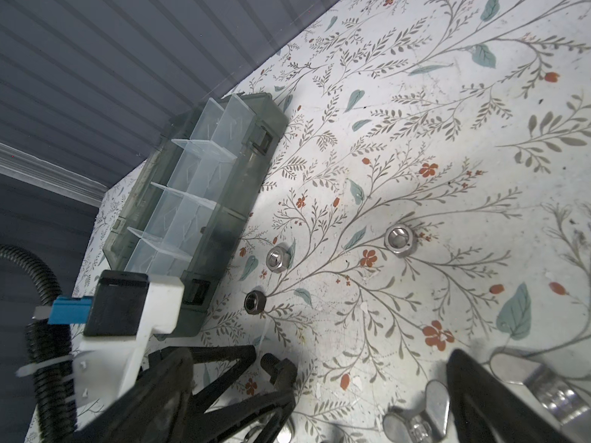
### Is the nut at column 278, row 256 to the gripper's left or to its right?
left

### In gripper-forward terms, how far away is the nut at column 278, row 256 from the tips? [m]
0.173

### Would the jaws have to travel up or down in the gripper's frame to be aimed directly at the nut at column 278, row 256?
down

